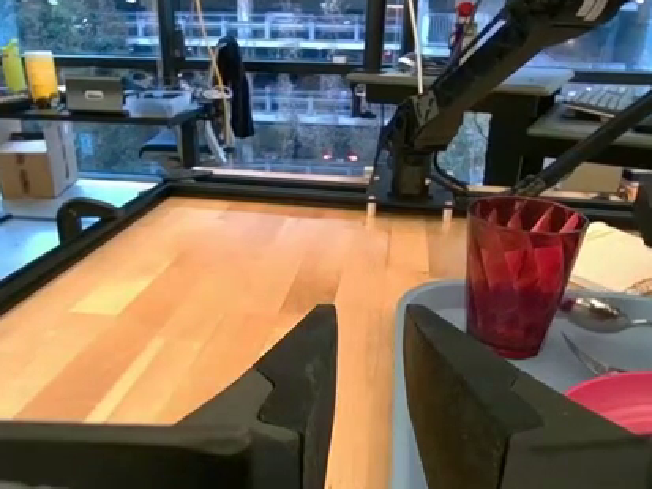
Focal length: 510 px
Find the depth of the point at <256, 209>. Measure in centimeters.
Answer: Depth: 73.4 cm.
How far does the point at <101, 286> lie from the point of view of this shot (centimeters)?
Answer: Maybe 51.0 cm.
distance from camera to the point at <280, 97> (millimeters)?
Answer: It's roughly 3374 mm from the lens.
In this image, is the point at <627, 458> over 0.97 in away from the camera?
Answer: Yes.
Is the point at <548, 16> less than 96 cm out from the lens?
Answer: Yes.
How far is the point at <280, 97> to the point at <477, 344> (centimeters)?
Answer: Close to 345.2 cm.
